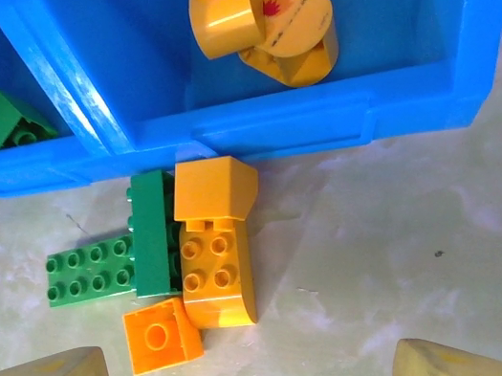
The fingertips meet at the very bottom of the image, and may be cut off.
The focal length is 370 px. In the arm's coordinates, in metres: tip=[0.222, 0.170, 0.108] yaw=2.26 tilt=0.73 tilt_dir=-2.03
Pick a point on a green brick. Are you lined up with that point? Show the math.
Green brick: at (92, 272)
Going straight down, the gripper lands at: (319, 329)
Offset right in the image ≈ -0.120 m
Offset up in the image ≈ 0.032 m
Image right, in the arm's axes = (cos(yaw), sin(yaw)) = (cos(2.26), sin(2.26)) = (-0.636, 0.772)
Image up, in the arm's axes = (-sin(yaw), cos(yaw)) = (-0.772, -0.636)
Move = offset right × image right + offset up × image up = -0.120 × (-0.636, 0.772) + 0.032 × (-0.772, -0.636) = (0.052, -0.113) m
Target = tip + move = (0.222, 0.170) + (0.052, -0.113) = (0.274, 0.057) m
Distance to move = √(0.052² + (-0.113)²) = 0.124 m
Lined up (within 0.02 m)? 0.124 ≥ 0.02, so no
